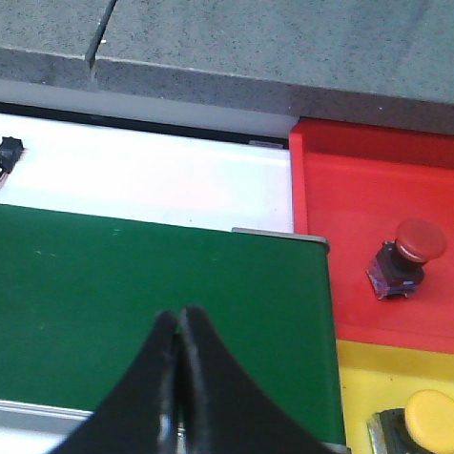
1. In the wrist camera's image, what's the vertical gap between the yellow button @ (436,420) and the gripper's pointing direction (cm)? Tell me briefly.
Looks like 14.5 cm down.
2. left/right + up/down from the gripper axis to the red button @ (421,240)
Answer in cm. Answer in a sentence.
Shift 18.7 cm right and 7.6 cm down.
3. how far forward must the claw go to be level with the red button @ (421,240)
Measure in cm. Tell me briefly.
Roughly 24.4 cm.
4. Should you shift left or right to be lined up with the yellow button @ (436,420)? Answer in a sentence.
It's right for the yellow button @ (436,420).
